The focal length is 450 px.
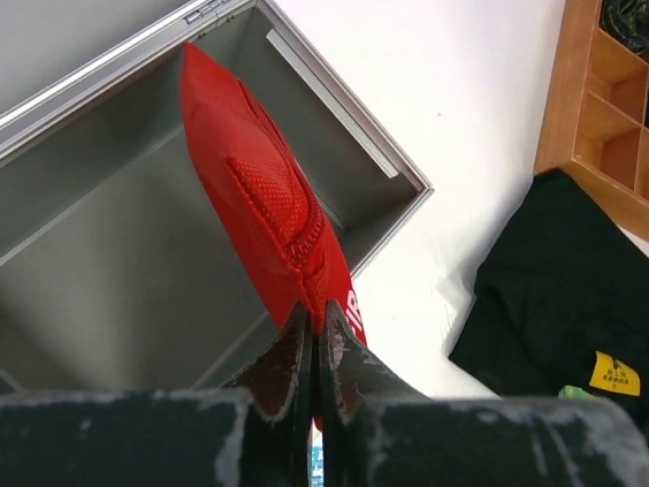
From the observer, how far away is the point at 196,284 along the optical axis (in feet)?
1.059

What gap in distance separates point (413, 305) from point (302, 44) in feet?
0.754

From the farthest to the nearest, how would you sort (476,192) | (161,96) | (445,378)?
(476,192)
(445,378)
(161,96)

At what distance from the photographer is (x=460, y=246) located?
1.374ft

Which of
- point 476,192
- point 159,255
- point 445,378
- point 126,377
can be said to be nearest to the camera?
point 126,377

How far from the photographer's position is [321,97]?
0.268 meters

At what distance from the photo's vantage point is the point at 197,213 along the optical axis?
1.092 ft

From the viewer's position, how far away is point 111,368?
0.957 ft

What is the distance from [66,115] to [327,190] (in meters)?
0.194

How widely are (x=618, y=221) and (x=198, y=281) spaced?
0.459 meters

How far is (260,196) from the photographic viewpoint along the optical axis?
12.6cm

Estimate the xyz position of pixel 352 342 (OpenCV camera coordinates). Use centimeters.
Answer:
(0.6, 2.3, 10.2)

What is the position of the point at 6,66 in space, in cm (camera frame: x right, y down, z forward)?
(-14.6, -8.2, 20.5)

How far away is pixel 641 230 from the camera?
19.77 inches

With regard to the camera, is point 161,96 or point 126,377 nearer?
point 161,96

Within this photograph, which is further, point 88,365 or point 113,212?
point 113,212

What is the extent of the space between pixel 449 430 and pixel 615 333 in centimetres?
48.2

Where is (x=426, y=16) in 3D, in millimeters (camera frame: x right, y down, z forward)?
(104, -232, 458)

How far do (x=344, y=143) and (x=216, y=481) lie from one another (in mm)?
273

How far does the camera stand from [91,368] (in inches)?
11.31

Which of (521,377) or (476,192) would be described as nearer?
(521,377)

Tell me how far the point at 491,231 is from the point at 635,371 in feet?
0.611

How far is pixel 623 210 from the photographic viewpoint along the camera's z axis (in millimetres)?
478
